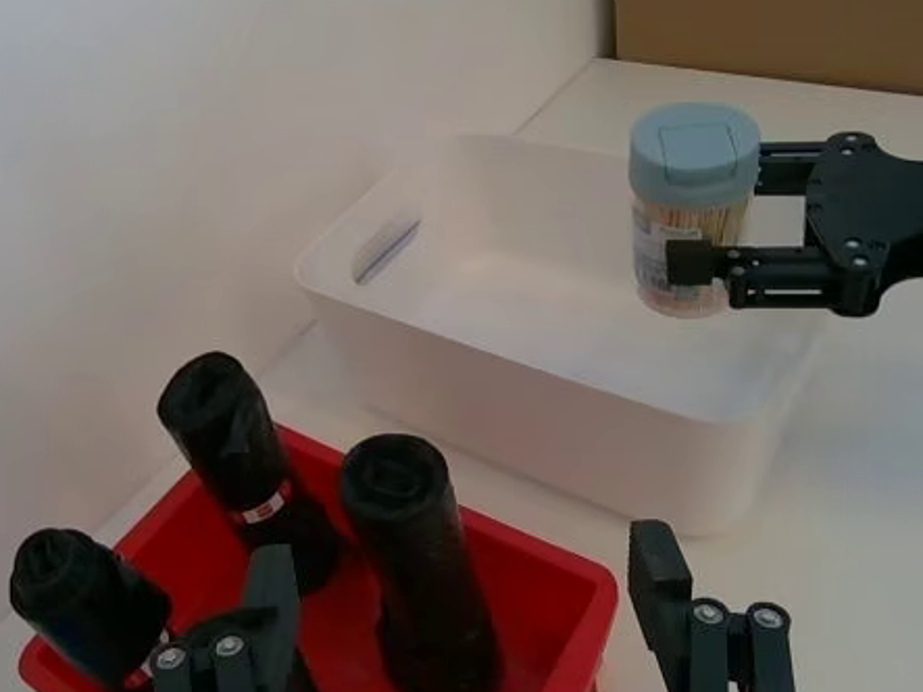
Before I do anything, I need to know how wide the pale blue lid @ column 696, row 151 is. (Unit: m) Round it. 0.05 metres
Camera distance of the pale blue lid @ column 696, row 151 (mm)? 322 millimetres
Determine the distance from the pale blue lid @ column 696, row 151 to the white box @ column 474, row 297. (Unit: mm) 330 millimetres
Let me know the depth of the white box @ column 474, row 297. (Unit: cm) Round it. 64 centimetres
